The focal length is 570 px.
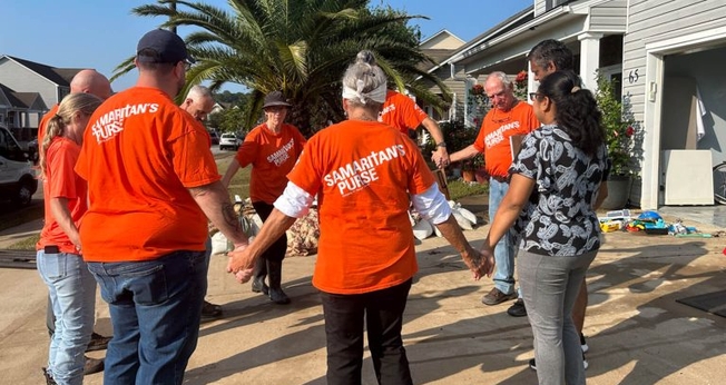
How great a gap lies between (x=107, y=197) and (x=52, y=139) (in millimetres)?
976

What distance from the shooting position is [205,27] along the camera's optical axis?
11.8 m

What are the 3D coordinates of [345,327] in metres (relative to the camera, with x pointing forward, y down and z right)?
(2.57, 0.61, -0.08)

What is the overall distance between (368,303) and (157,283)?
899 millimetres

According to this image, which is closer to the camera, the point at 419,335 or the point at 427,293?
the point at 419,335

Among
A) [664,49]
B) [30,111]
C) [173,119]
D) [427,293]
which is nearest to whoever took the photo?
[173,119]

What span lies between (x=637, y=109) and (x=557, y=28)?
2383mm

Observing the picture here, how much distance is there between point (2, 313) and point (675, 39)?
8.87 meters

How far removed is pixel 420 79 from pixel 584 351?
10.0 meters

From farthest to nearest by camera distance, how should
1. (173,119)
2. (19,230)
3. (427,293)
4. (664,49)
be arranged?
1. (19,230)
2. (664,49)
3. (427,293)
4. (173,119)

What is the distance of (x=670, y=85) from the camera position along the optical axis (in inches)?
383

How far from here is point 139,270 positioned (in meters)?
2.29

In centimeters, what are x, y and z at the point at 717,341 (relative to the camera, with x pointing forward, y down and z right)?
(390, 101, 242)

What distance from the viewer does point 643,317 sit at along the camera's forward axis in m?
4.42

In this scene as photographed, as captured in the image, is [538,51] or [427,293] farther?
[427,293]

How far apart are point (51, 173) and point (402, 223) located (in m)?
1.85

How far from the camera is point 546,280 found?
2.68m

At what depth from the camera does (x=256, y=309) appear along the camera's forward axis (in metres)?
4.89

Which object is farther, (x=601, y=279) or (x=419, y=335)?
(x=601, y=279)

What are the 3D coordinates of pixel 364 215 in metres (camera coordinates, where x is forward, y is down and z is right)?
(2.51, 0.10, 0.01)

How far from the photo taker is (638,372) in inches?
137

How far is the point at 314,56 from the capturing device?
11.3m

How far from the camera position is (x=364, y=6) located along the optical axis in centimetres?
1266
